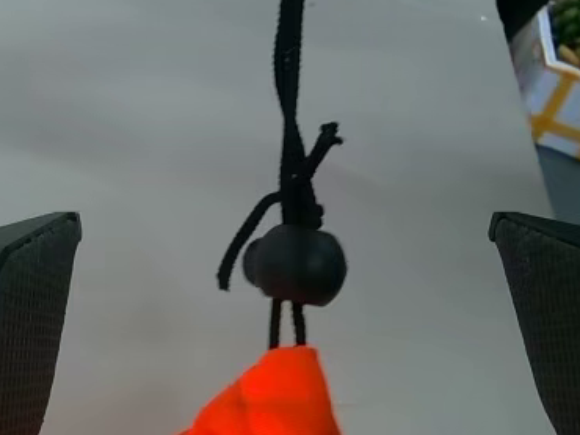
The estimated depth of the point at <273, 259> from the camera is 107 mm.
From where the picture was taken, the point at <251, 269> is about 113 mm away.
The point at <554, 115> has a depth from the camera of 1260 mm.
Going straight from the point at <273, 259> to the point at <546, 206> covers 205 mm.
Looking through the camera, the point at <511, 74> is about 355 mm away.
From where the picture was taken, the point at <546, 206> is about 278 mm away.
Along the camera's viewing axis, the point at <540, 57> is 1220 mm out.
